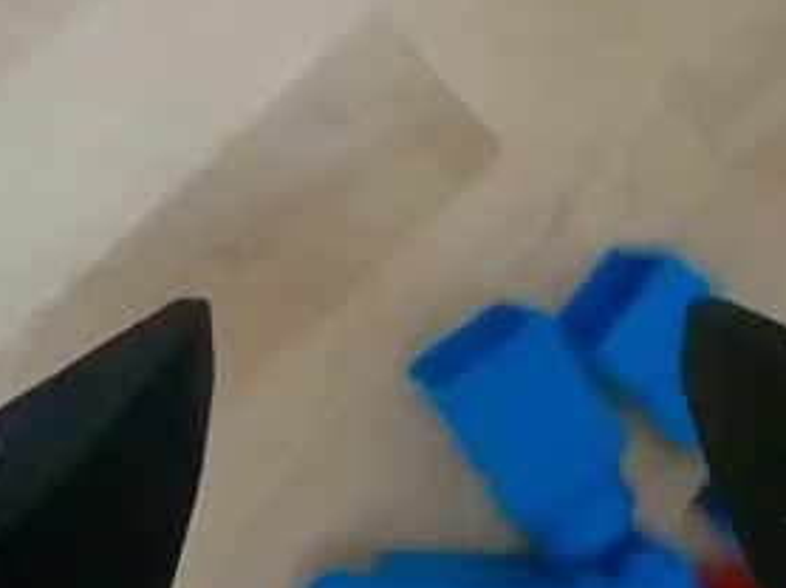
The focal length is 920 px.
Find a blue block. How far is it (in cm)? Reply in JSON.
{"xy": [538, 433], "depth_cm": 21.0}
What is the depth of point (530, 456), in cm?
21.0
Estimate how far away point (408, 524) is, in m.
0.235
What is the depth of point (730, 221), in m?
0.251
